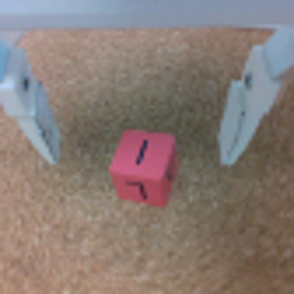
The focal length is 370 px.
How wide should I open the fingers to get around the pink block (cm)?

3.7 centimetres

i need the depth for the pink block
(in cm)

22.6 centimetres

